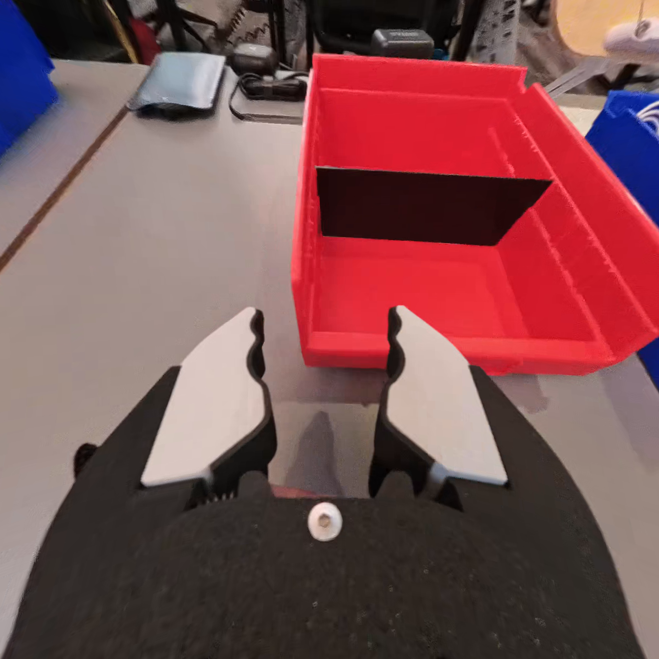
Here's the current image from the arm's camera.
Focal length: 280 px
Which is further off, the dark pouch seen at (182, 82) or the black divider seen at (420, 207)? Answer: dark pouch
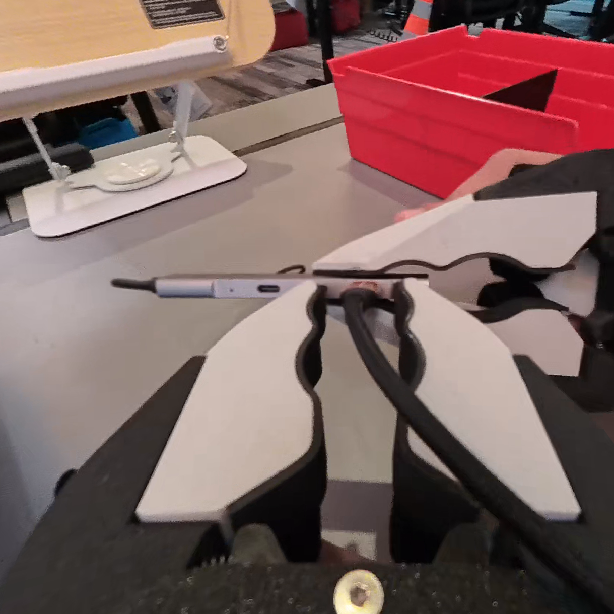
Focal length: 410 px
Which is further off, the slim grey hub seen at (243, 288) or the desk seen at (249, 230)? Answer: desk
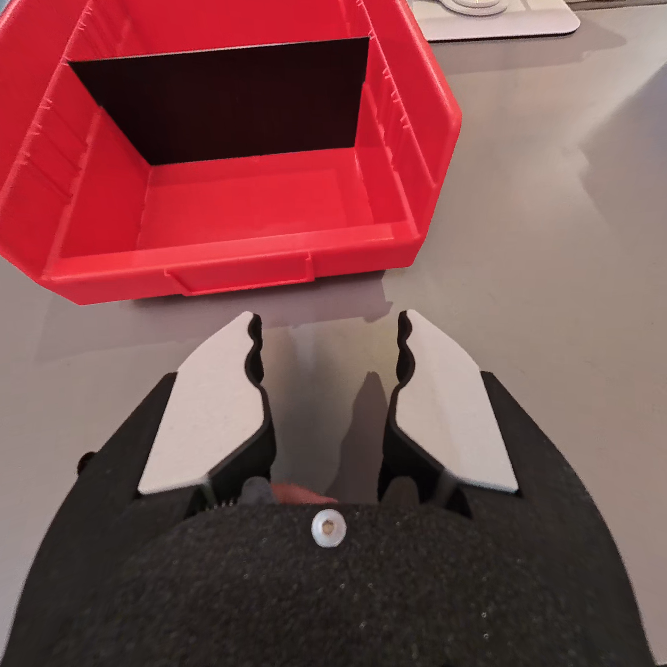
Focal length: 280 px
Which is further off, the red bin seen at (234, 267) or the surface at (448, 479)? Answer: red bin seen at (234, 267)
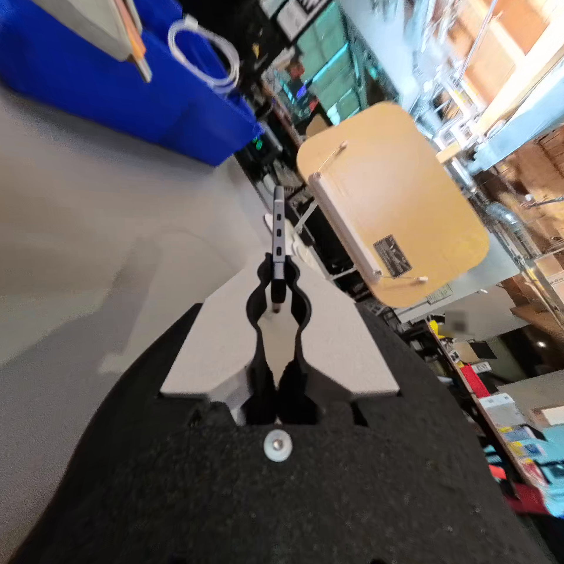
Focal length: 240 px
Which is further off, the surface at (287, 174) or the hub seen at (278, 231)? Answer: surface at (287, 174)
